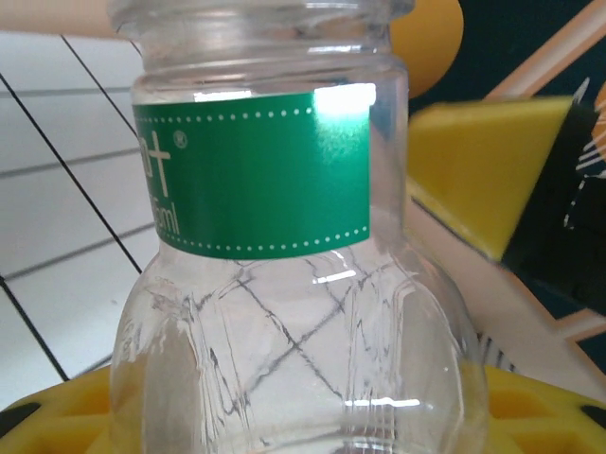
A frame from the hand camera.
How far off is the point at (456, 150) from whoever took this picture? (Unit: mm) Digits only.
111
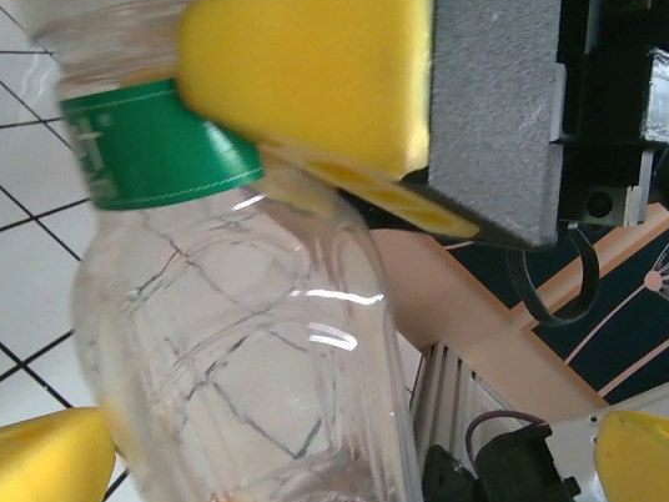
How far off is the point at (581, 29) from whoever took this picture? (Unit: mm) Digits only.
102
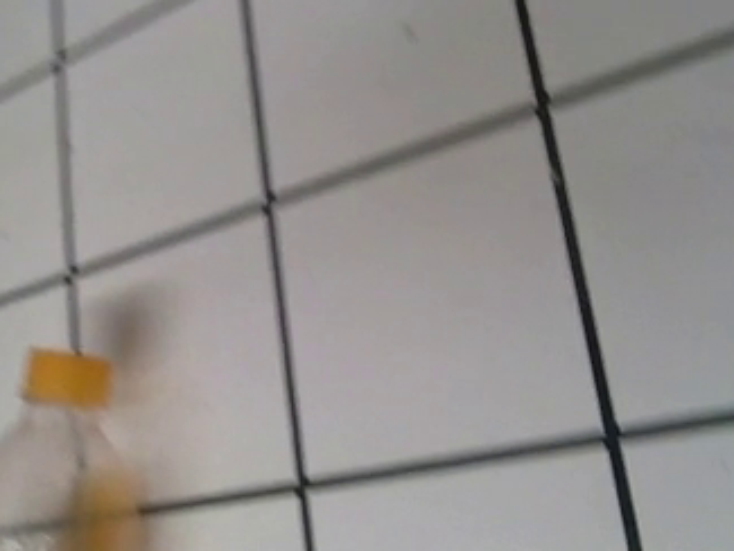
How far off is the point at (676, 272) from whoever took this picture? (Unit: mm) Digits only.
250
